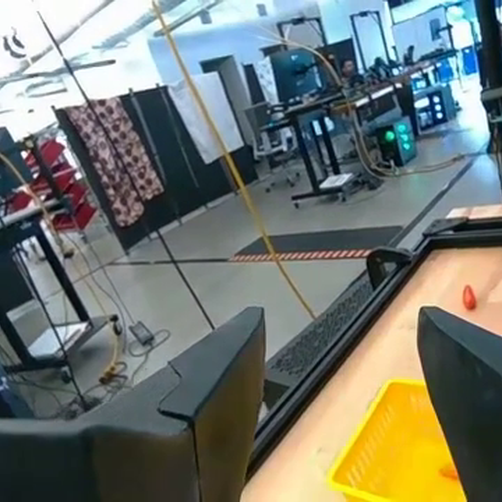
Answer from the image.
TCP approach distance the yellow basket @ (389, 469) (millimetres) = 172
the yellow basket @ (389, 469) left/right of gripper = right
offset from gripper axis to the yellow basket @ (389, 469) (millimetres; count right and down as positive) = (54, 216)
